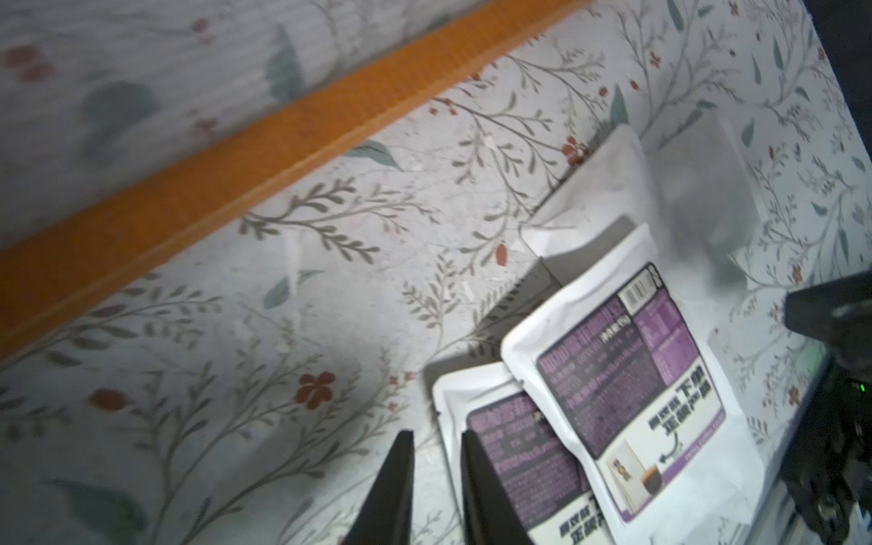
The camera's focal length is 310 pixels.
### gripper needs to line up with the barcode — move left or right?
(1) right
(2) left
(1)

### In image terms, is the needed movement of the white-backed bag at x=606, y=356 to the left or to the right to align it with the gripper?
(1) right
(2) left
(2)

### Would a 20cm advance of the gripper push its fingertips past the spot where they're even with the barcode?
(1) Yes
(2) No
(1)

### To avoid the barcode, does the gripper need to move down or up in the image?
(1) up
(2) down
(2)

